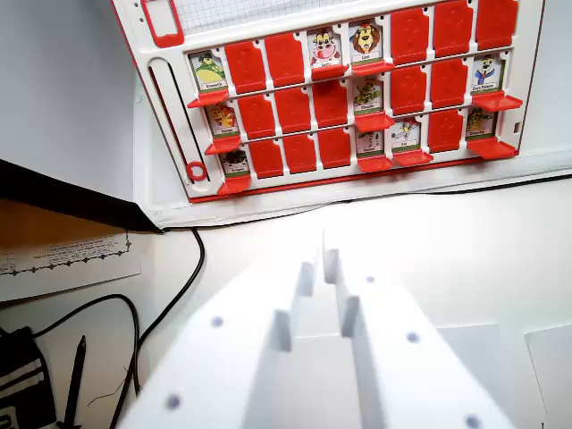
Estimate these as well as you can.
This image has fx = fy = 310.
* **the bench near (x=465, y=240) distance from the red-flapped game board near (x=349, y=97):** 16.9 cm
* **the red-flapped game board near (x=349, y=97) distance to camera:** 26.0 cm
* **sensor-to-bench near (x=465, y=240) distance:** 28.6 cm
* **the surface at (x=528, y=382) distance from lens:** 24.8 cm
